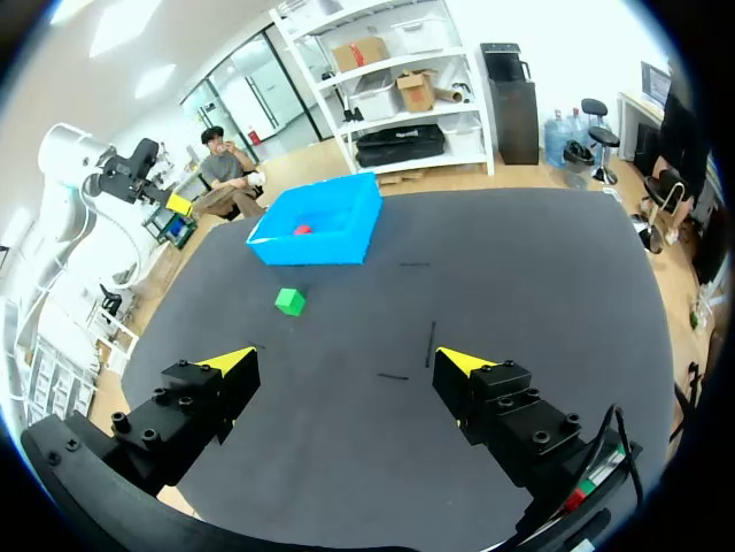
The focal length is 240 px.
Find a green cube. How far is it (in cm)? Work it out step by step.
Location: (289, 301)
Edges: (277, 294), (303, 307)
Size in the image = sqrt((303 - 277)^2 + (307 - 294)^2) = 29 px
Real size: about 4.5 cm
Distance from the camera = focal length * real size / size in the image = 240 * 4.5 / 29 = 37.2 cm
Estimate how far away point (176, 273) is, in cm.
271.6
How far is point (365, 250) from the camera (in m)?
0.39
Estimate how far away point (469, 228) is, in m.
0.35
